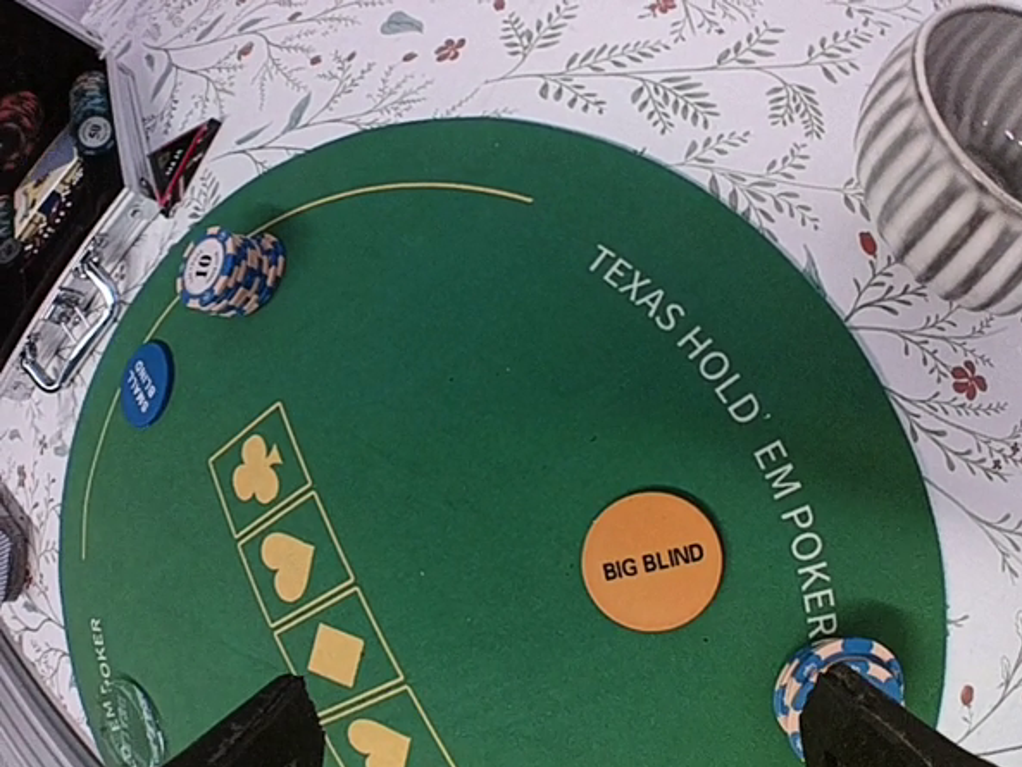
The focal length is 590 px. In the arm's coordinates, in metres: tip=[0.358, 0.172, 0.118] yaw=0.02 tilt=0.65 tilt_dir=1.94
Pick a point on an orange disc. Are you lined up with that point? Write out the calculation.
Orange disc: at (652, 555)
Where the gripper would land if lowered straight down: (637, 608)
Offset right in the image ≈ 0.005 m
Offset up in the image ≈ 0.018 m
Image right, in the arm's axes = (cos(yaw), sin(yaw)) = (cos(0.02), sin(0.02)) = (1.000, 0.020)
Image up, in the arm's axes = (-sin(yaw), cos(yaw)) = (-0.020, 1.000)
Move = offset right * image right + offset up * image up = 0.005 * (1.000, 0.020) + 0.018 * (-0.020, 1.000) = (0.005, 0.018) m
New position = tip + move = (0.358, 0.172) + (0.005, 0.018) = (0.363, 0.190) m
Distance to move = sqrt(0.005^2 + 0.018^2) = 0.019 m
Lined up (within 0.02 m)? 0.019 < 0.02, so yes
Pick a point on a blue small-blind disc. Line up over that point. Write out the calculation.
Blue small-blind disc: at (147, 378)
Where the gripper would land if lowered straight down: (637, 608)
Offset right in the image ≈ -0.260 m
Offset up in the image ≈ 0.104 m
Image right, in the arm's axes = (cos(yaw), sin(yaw)) = (cos(0.02), sin(0.02)) = (1.000, 0.020)
Image up, in the arm's axes = (-sin(yaw), cos(yaw)) = (-0.020, 1.000)
Move = offset right * image right + offset up * image up = -0.260 * (1.000, 0.020) + 0.104 * (-0.020, 1.000) = (-0.262, 0.099) m
New position = tip + move = (0.358, 0.172) + (-0.262, 0.099) = (0.096, 0.271) m
Distance to move = sqrt((-0.262)^2 + 0.099^2) = 0.280 m
Lined up before moving (within 0.02 m)? 0.280 >= 0.02, so no
